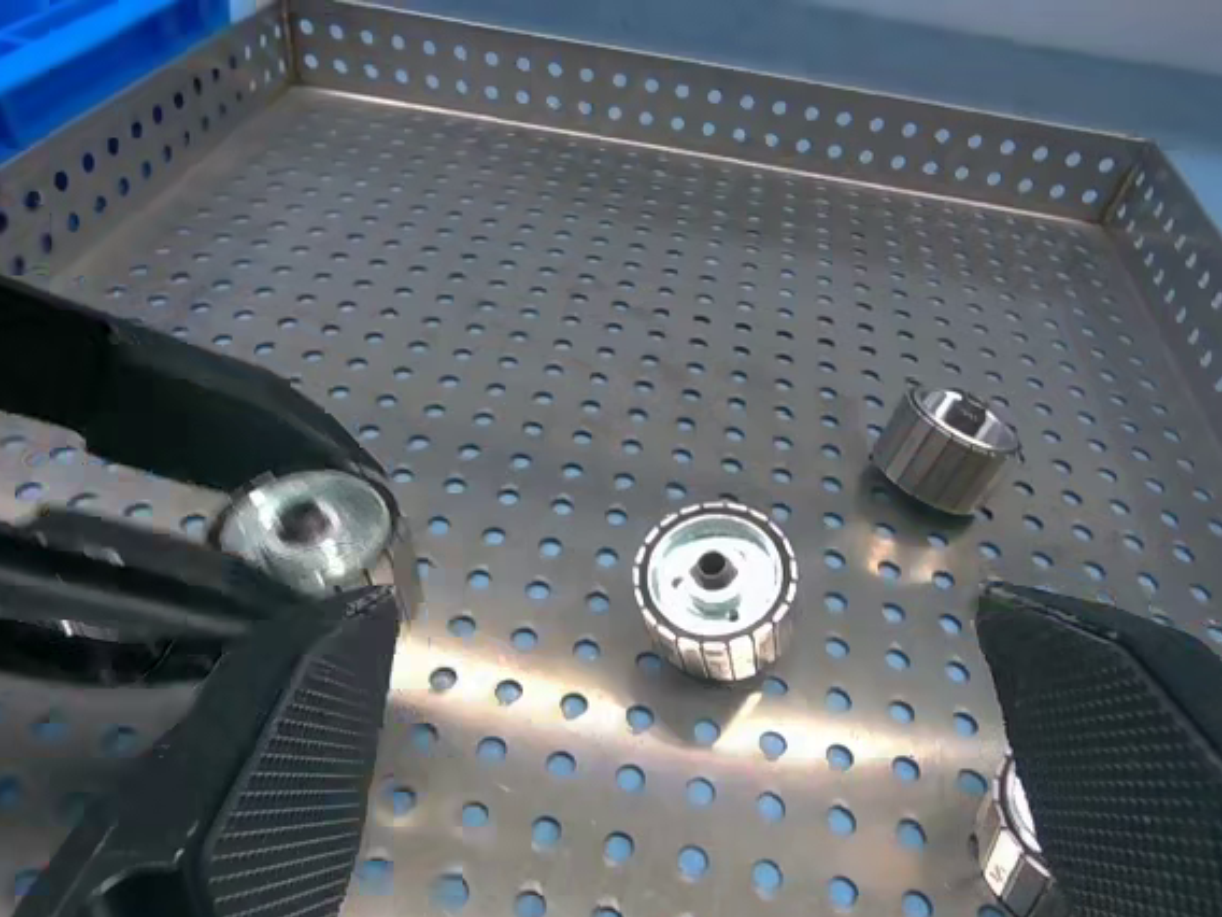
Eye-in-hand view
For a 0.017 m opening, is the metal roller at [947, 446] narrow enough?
no
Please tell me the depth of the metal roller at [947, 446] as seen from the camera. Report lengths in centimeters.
23.7
